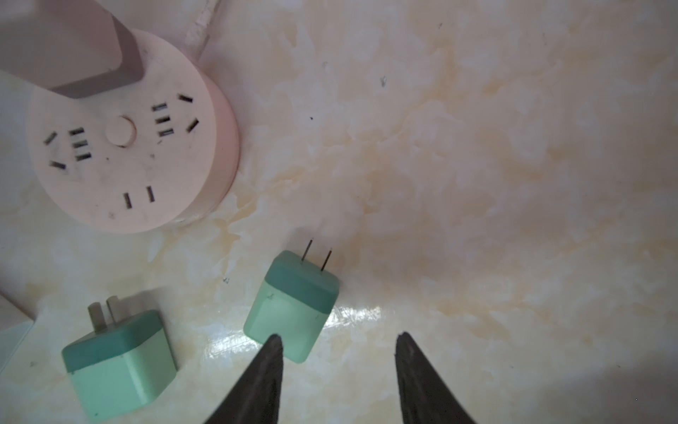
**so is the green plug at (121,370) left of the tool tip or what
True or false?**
true

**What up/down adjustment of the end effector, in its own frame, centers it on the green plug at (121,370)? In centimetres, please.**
4.3 cm down

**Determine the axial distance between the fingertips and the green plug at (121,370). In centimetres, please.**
about 1.8 cm

